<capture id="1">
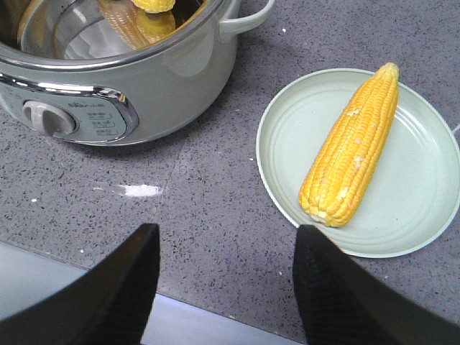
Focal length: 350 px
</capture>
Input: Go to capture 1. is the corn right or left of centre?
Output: right
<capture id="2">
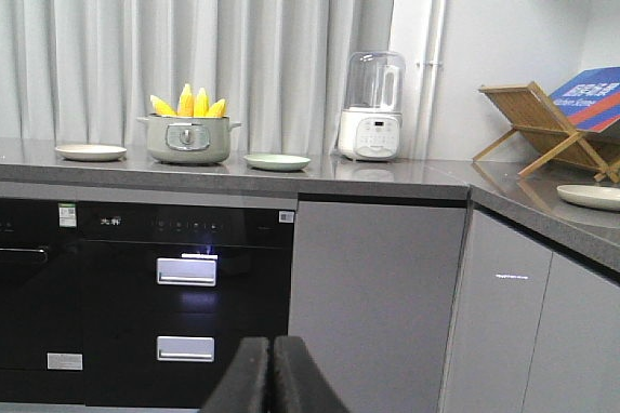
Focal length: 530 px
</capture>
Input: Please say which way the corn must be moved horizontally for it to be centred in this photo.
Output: right
